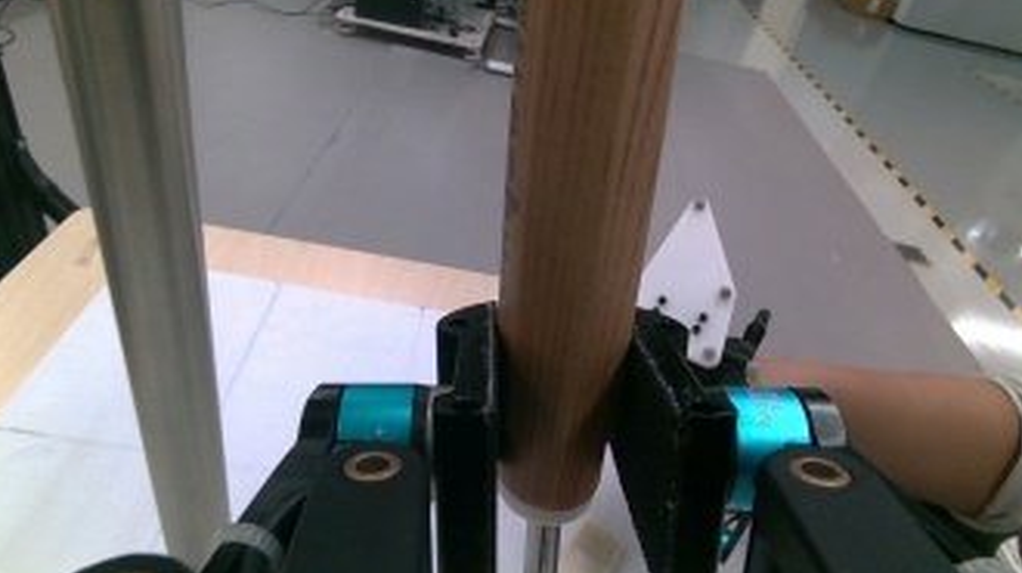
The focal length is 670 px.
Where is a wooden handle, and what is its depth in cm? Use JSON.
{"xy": [599, 13], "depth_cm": 7.4}
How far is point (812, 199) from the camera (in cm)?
256.4
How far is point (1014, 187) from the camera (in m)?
3.139
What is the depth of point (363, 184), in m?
2.015
